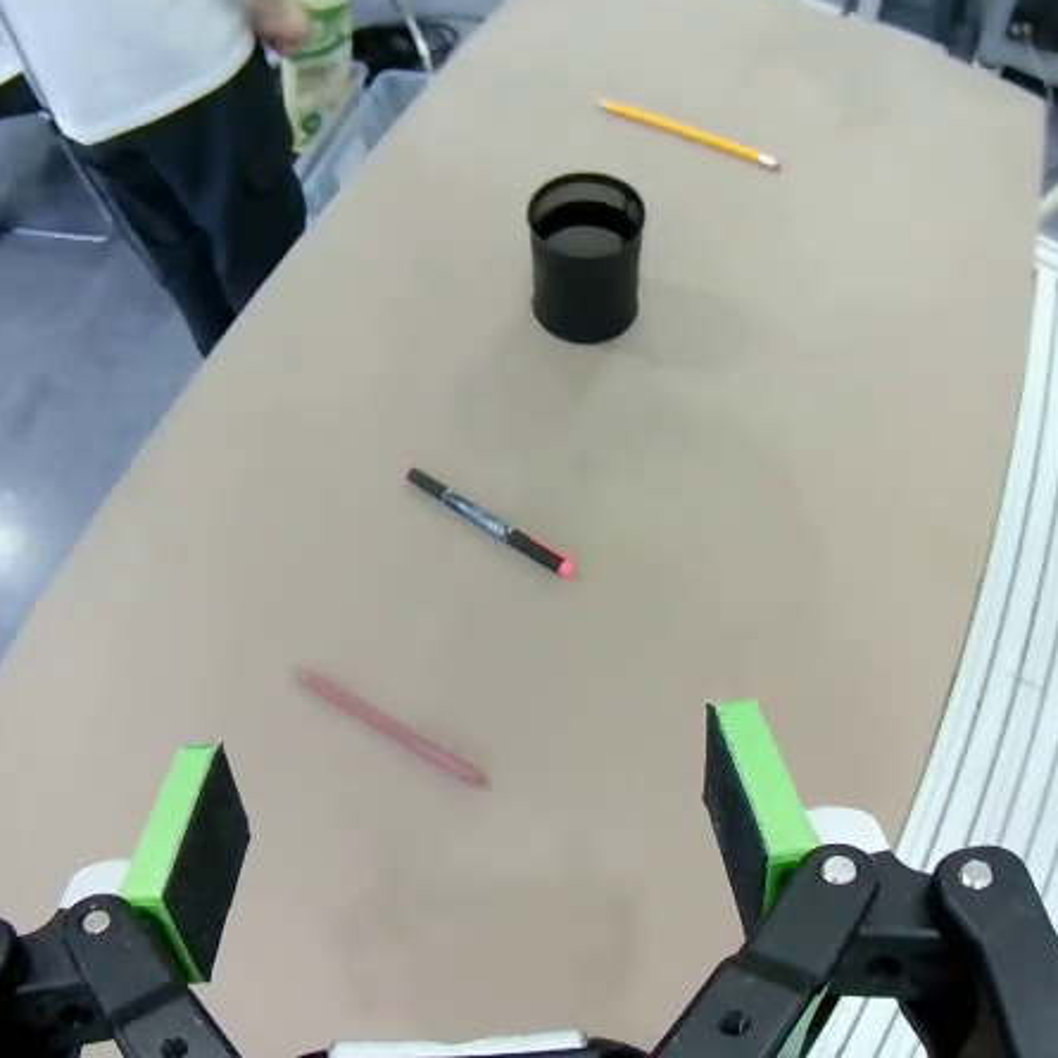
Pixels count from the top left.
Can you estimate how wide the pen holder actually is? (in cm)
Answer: 7.3 cm
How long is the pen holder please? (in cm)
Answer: 12.6 cm
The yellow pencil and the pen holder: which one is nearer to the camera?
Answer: the pen holder
